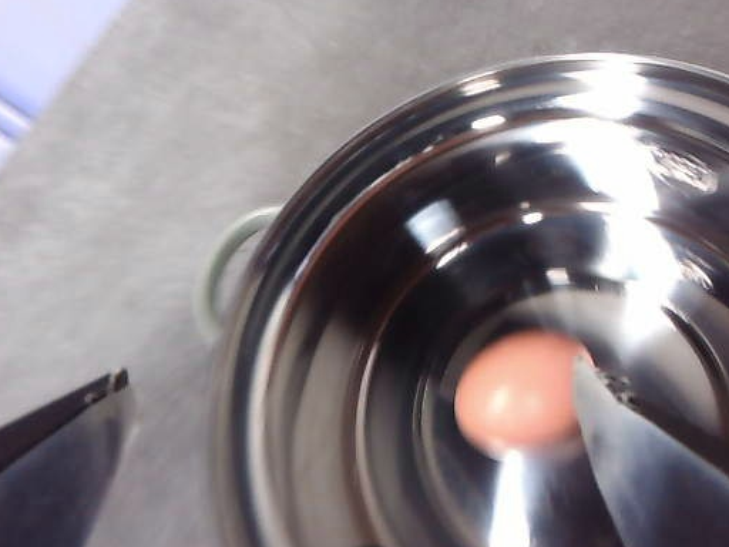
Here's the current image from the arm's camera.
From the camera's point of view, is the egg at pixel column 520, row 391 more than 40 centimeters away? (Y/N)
N

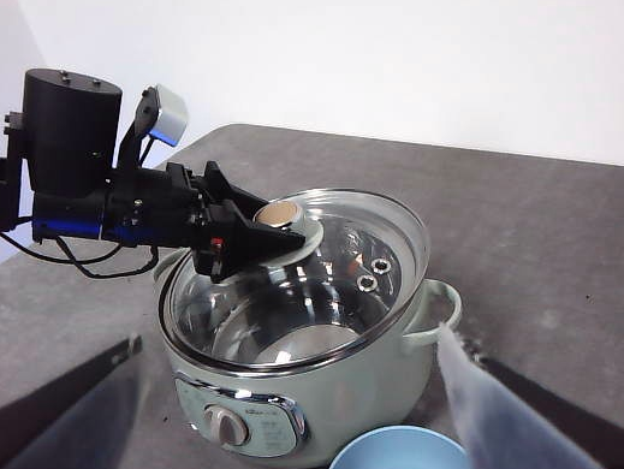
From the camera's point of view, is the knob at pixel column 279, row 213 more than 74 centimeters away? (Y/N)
N

